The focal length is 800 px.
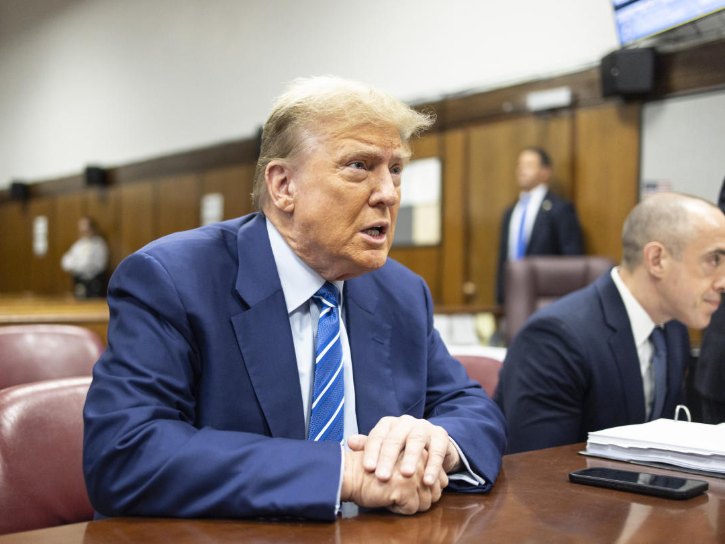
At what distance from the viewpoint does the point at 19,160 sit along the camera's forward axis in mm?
12935

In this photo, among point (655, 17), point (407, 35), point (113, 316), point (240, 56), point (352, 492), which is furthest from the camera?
point (240, 56)

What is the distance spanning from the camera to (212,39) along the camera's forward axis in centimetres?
910

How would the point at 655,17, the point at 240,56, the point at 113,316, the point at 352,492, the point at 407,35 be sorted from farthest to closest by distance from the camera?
the point at 240,56
the point at 407,35
the point at 655,17
the point at 113,316
the point at 352,492

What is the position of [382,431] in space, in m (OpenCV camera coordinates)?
(0.03, 0.23, 1.15)

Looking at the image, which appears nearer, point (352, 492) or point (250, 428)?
point (352, 492)

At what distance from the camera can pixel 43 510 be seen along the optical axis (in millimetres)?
1461

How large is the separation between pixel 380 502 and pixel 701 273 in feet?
4.54

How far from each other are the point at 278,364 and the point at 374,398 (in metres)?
0.20

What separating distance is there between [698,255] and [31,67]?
1237cm

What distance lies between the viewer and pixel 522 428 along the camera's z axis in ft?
6.40

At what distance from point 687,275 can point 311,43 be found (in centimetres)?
643

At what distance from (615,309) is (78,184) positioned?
1052 centimetres

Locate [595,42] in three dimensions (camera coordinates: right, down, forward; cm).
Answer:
(164, -162, 567)

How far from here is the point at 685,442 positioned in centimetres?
132

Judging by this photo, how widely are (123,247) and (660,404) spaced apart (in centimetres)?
930

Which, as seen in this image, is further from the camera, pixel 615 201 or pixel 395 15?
pixel 395 15

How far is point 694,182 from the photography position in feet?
16.3

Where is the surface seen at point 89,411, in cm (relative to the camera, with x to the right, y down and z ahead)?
(-40, 20, 117)

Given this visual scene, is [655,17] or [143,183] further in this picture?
[143,183]

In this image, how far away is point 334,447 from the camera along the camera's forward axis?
1.11 metres

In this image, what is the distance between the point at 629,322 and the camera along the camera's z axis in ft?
6.72

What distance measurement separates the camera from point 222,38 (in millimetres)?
8967
